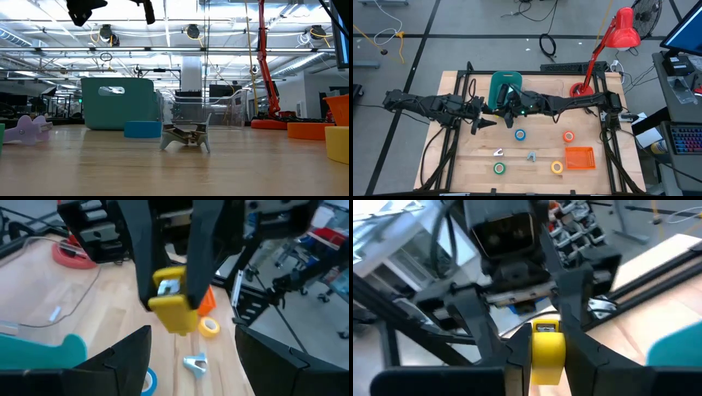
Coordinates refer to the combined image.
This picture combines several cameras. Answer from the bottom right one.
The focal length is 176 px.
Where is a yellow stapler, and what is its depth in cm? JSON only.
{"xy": [546, 355], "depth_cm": 9.1}
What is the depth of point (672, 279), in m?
0.42
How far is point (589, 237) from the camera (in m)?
1.98
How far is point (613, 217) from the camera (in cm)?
293.7
